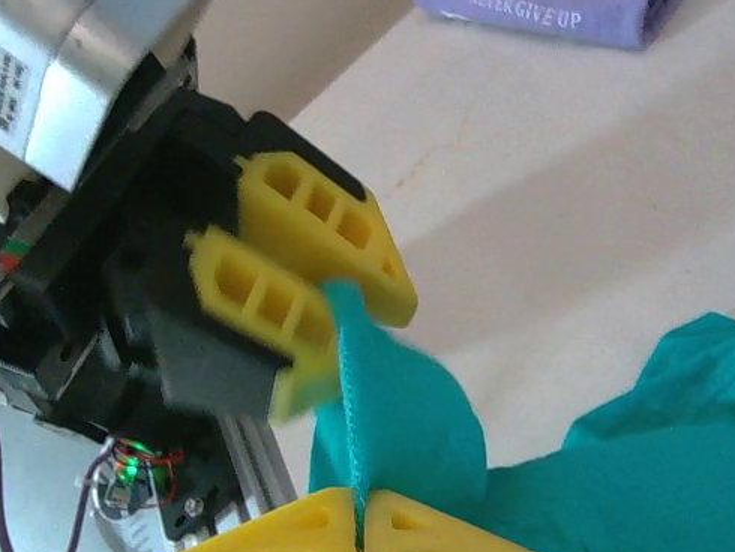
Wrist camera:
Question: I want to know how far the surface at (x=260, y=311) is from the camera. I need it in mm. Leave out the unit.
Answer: 140

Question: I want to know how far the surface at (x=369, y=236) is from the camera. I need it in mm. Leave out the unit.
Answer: 170

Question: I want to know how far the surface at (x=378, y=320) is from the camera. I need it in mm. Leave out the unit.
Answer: 178

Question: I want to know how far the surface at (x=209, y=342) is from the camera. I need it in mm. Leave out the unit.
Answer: 130

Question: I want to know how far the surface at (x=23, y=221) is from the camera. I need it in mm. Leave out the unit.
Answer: 136

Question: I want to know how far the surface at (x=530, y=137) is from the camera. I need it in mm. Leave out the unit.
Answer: 450

